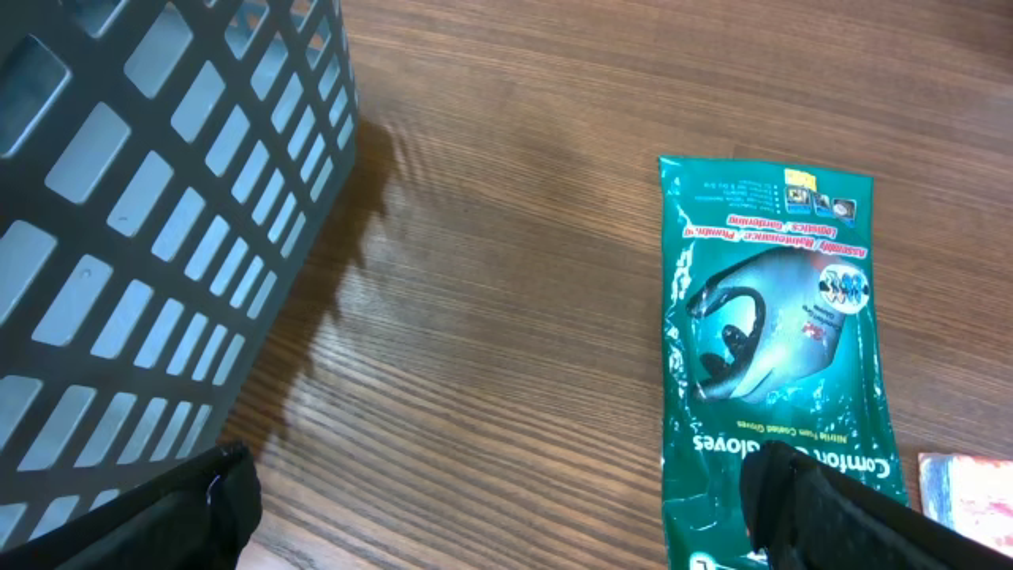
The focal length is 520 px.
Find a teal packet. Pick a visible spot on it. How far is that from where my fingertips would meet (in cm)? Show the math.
Where the fingertips would meet: at (502, 469), depth ≈ 9.5 cm
Teal packet: at (771, 341), depth ≈ 29.8 cm
Forward = object depth − fingertip depth = 29.8 − 9.5 = 20.3 cm
Right of the fingertips ≈ 15.5 cm
Down from the fingertips ≈ -0.2 cm
Distance = √(forward² + right² + down²) = √(20.3² + 15.5² + (-0.2)²) = 25.5 cm
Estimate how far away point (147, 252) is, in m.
0.169
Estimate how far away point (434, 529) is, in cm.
27.9
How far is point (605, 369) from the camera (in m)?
0.309
